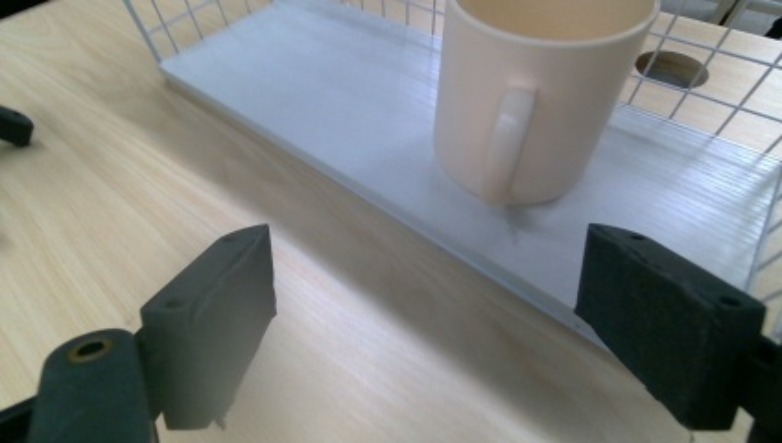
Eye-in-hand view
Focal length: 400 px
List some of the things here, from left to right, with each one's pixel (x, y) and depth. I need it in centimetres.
- black plastic object: [91, 388], 6.4 cm
- black plastic object: [198, 338], 8.0 cm
- beige mug: [530, 89], 14.8 cm
- white wire shelf rack: [690, 152], 22.8 cm
- black plastic object: [696, 342], 8.2 cm

